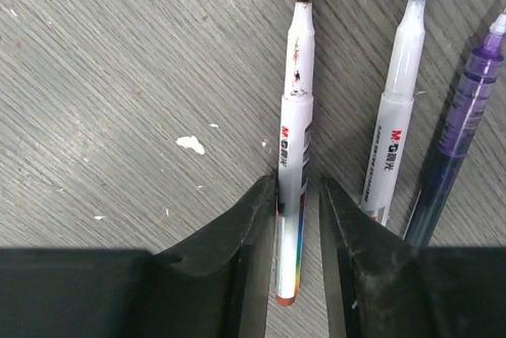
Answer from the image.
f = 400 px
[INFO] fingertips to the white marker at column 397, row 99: 51 millimeters
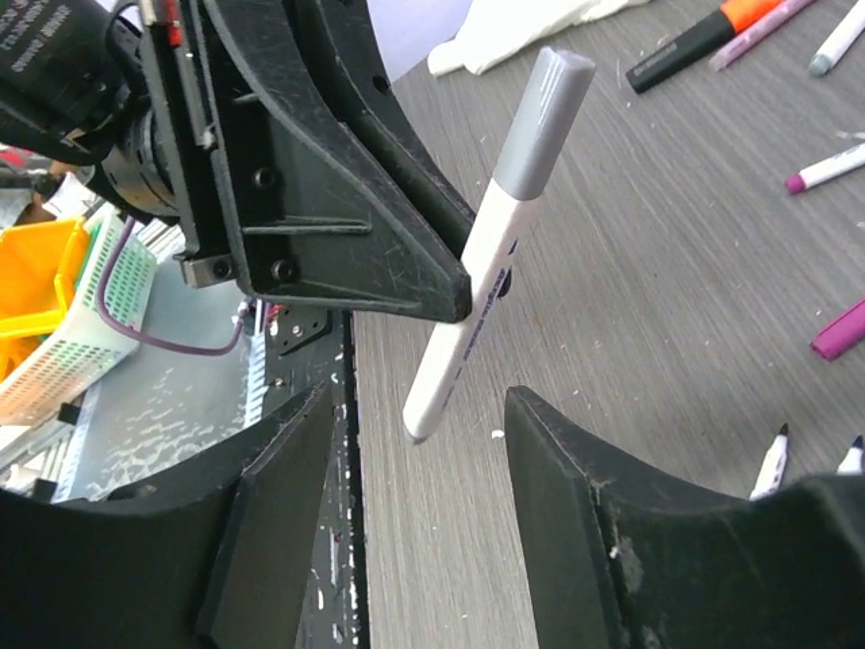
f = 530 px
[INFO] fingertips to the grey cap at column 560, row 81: 86 millimeters
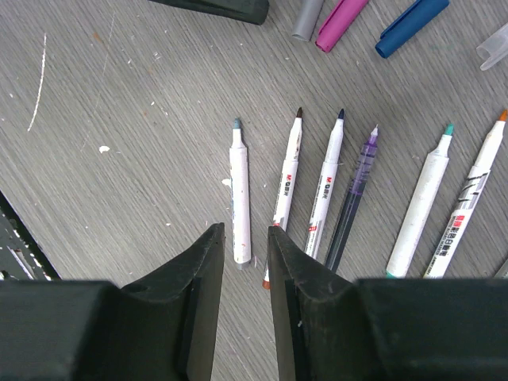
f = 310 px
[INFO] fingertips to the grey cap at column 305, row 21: 141 millimeters
